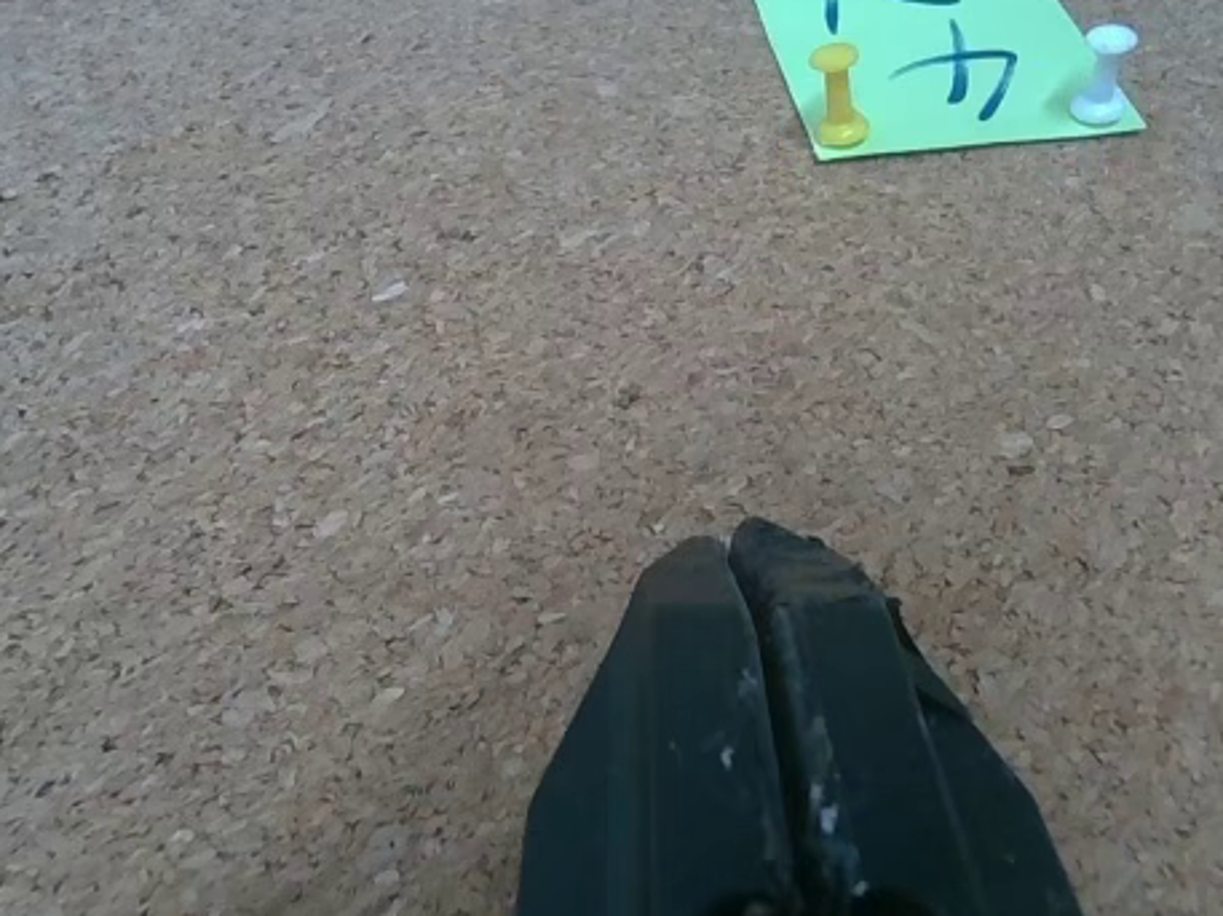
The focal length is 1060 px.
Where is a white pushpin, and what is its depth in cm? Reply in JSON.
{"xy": [1101, 79], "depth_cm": 15.4}
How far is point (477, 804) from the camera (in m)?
0.094
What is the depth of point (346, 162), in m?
0.151
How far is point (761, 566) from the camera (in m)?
0.091
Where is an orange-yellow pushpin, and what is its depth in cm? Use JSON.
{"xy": [841, 95], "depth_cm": 15.1}
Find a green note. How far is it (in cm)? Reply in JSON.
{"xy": [935, 28], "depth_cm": 17.6}
